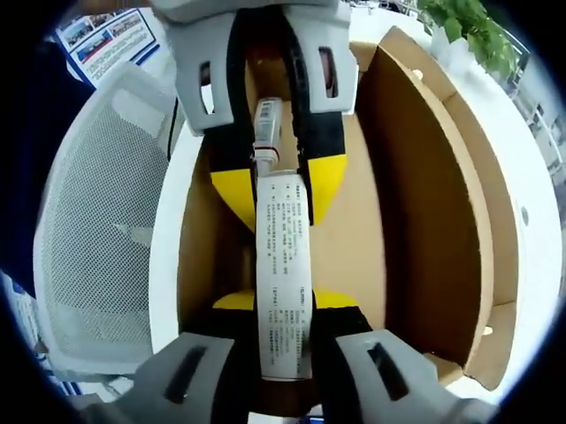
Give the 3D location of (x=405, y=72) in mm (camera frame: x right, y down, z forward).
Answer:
(106, -119, 103)

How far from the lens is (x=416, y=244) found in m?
0.12

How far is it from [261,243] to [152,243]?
0.570ft

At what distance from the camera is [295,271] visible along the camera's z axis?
0.290ft

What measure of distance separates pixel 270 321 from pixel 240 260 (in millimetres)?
82

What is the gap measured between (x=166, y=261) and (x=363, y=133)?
26.4 centimetres

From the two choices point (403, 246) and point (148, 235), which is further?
point (148, 235)

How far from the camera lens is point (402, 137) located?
130 mm

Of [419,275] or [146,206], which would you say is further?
[146,206]

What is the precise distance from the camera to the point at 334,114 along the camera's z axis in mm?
77

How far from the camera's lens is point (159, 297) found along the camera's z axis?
15.9 cm

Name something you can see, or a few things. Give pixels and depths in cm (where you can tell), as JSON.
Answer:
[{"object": "long narrow white carton", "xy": [283, 274], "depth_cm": 8.8}, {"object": "cardboard floor", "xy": [354, 230], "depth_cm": 15.2}, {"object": "white tube", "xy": [268, 132], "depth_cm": 16.7}, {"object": "white mesh chair", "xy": [97, 230]}]

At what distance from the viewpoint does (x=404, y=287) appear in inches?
4.71

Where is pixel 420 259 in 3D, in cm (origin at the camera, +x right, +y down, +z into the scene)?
(10.2, 3.8, 10.8)

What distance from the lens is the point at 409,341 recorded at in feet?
0.30

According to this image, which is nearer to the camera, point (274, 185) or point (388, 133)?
point (274, 185)

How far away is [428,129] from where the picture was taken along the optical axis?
0.09 m

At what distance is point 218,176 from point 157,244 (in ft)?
0.53
